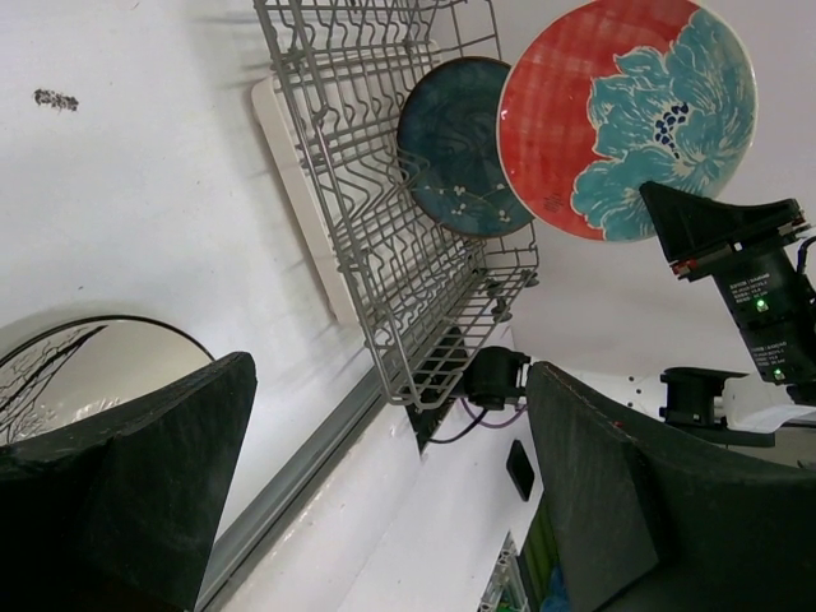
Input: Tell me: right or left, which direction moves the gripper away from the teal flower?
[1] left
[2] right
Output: 1
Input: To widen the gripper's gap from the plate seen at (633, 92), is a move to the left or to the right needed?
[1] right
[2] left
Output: 2
